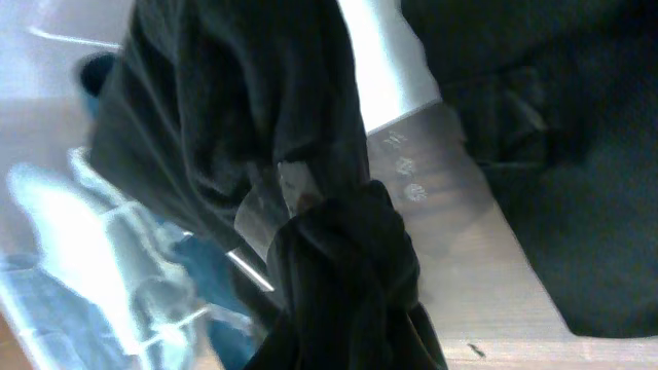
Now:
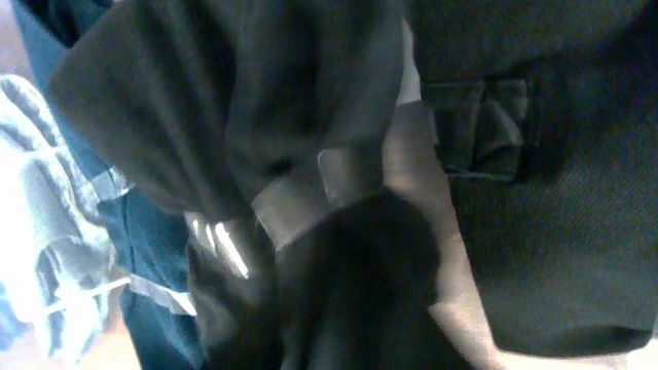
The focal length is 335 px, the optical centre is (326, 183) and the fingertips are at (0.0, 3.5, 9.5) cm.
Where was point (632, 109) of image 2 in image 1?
[648, 77]
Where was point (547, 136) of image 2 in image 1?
[568, 117]
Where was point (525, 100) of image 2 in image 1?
[540, 85]
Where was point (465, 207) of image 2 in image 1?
[504, 197]
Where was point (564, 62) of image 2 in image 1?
[570, 42]
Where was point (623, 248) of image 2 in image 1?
out of view
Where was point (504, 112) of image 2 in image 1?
[521, 100]
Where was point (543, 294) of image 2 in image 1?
[605, 274]
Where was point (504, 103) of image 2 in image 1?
[519, 92]
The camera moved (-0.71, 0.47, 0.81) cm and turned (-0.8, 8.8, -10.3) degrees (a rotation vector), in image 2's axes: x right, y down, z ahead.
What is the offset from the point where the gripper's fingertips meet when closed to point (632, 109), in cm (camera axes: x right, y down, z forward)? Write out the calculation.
Match in image 1: (648, 77)
Lens distortion: small
Corrected for the turn = (648, 77) rotated by (0.8, -8.8, 10.3) degrees = (574, 133)
Shift in x = 574 - 632 = -58 px
Pixels from centre = 574 - 326 = 248 px
Depth = (focal length * move right - pixels from centre * move ahead) / shift = (335 * (-0.71) - 248 * 0.81) / (-58) = (-237.85 - 200.88) / (-58) = -438.73 / (-58) = 7.6 cm
Right of the camera = (x - centre x) * depth / focal length = (632 - 326) * 7.6 / 335 = 6.9 cm
Down from the camera = (y - centre y) * depth / focal length = (109 - 183) * 7.6 / 335 = -1.7 cm
From the fingertips = (right, down, depth) - fingertips = (6.9, -1.7, 7.6) - (0.0, 3.5, 9.5) = (6.9, -5.2, -1.9) cm
Between the fingers? no
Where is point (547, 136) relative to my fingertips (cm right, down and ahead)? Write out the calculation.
Match in image 1: (568, 117)
Lens distortion: small
Corrected for the turn = (568, 117) rotated by (0.8, -8.8, 10.3) degrees = (505, 154)
Shift in x = 505 - 547 = -42 px
Pixels from centre = 505 - 326 = 179 px
Depth = (focal length * move right - pixels from centre * move ahead) / shift = (335 * (-0.71) - 179 * 0.81) / (-42) = (-237.85 - 144.99) / (-42) = -382.84 / (-42) = 9.1 cm
Right of the camera = (x - centre x) * depth / focal length = (547 - 326) * 9.1 / 335 = 6.0 cm
Down from the camera = (y - centre y) * depth / focal length = (136 - 183) * 9.1 / 335 = -1.3 cm
From the fingertips = (right, down, depth) - fingertips = (6.0, -1.3, 9.1) - (0.0, 3.5, 9.5) = (6.0, -4.8, -0.4) cm
Between the fingers? no
